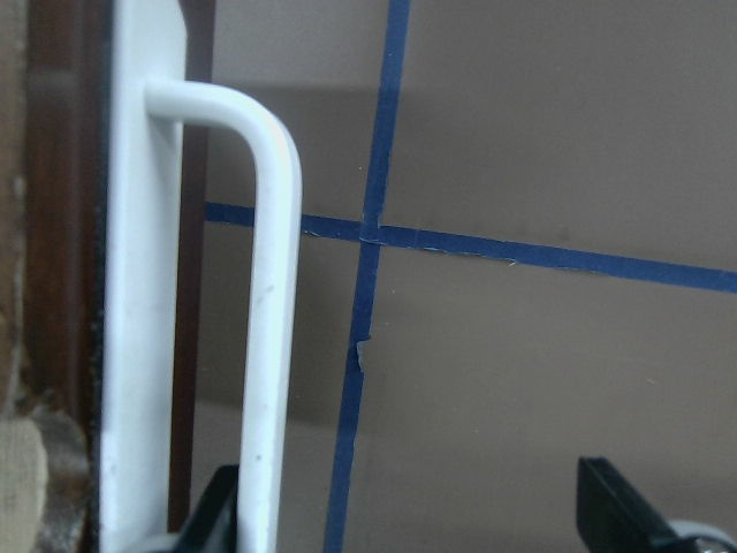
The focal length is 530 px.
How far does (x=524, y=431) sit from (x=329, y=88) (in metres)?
0.20

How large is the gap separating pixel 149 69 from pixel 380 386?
20.0 centimetres

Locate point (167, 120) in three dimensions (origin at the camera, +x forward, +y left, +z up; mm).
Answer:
(113, 44, 33)

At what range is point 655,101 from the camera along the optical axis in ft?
0.80

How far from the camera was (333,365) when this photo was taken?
27.3cm

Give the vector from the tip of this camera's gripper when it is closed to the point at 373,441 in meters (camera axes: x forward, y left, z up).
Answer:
(0.116, 0.012, -0.027)

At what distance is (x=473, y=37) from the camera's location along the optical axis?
0.25 meters

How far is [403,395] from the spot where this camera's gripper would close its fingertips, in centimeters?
11.2

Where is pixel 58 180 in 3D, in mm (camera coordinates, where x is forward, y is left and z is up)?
(90, 54, 16)

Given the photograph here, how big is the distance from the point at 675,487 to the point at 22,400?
0.28 meters

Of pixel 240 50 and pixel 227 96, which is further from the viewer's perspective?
pixel 240 50

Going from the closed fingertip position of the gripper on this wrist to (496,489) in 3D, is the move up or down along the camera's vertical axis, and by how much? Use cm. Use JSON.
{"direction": "down", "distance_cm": 5.0}

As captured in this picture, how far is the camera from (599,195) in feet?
0.82

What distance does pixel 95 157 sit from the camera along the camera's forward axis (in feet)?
0.31

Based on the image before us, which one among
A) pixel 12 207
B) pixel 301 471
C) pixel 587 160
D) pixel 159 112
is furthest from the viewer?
pixel 301 471

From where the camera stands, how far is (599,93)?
0.25 metres

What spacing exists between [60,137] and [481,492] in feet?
0.83

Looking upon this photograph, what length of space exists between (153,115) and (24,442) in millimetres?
69

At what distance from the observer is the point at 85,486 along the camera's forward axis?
0.357ft

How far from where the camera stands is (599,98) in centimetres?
24.7

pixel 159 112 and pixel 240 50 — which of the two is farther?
pixel 240 50

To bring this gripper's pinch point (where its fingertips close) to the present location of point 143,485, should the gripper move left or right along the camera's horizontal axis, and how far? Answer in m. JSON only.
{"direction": "left", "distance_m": 0.065}

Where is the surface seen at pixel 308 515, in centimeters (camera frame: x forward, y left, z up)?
(28.4, 3.6, -12.9)

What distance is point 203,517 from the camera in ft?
0.38

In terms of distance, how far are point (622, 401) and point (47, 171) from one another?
258mm

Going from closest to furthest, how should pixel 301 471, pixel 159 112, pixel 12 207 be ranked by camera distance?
pixel 12 207 < pixel 159 112 < pixel 301 471
